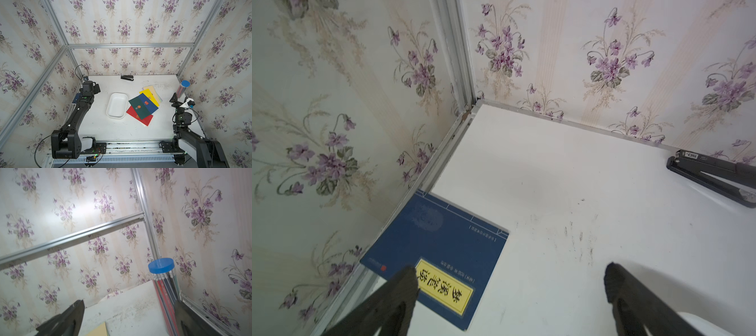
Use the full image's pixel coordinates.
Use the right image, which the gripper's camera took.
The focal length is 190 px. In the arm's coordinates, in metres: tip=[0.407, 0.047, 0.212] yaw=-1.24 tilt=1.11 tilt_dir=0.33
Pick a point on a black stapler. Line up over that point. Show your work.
Black stapler: pixel (724, 177)
Going straight down, the gripper lands at: (515, 302)
Error right in the image: about 0.375 m
Error up in the image: about 0.171 m
Image right, in the arm's axes = (cos(yaw), sin(yaw)) = (cos(-1.24), sin(-1.24)) = (0.325, -0.946)
Image up, in the arm's axes = (-sin(yaw), cos(yaw)) = (0.946, 0.325)
Move = error right * image right + error up * image up = 0.375 * (0.325, -0.946) + 0.171 * (0.946, 0.325) = (0.284, -0.299) m
Target = tip + move = (0.407, 0.047) + (0.284, -0.299) = (0.691, -0.252) m
Distance to move = sqrt(0.284^2 + (-0.299)^2) = 0.412 m
Lined up already (within 0.02 m)? 0.412 >= 0.02, so no
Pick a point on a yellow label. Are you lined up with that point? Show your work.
Yellow label: pixel (445, 287)
Going straight down, the gripper lands at: (515, 302)
Error right in the image: about -0.099 m
Error up in the image: about 0.017 m
Image right, in the arm's axes = (cos(yaw), sin(yaw)) = (cos(-1.24), sin(-1.24)) = (0.325, -0.946)
Image up, in the arm's axes = (-sin(yaw), cos(yaw)) = (0.946, 0.325)
Move = error right * image right + error up * image up = -0.099 * (0.325, -0.946) + 0.017 * (0.946, 0.325) = (-0.016, 0.099) m
Target = tip + move = (0.407, 0.047) + (-0.016, 0.099) = (0.391, 0.146) m
Distance to move = sqrt((-0.016)^2 + 0.099^2) = 0.100 m
Lined up (within 0.02 m)? 0.100 >= 0.02, so no
